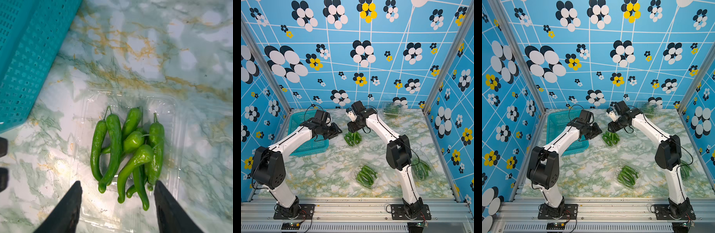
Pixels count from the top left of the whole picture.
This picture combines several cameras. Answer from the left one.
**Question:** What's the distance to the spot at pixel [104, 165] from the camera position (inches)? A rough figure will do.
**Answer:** Roughly 9 in

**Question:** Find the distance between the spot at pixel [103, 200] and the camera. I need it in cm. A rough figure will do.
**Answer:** Roughly 23 cm

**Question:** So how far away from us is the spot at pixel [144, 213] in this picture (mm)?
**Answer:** Roughly 220 mm

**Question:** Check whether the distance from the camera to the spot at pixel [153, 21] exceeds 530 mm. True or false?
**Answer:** False

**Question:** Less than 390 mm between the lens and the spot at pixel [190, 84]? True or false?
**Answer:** True

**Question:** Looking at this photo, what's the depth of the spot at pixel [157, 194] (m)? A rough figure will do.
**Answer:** Roughly 0.09 m

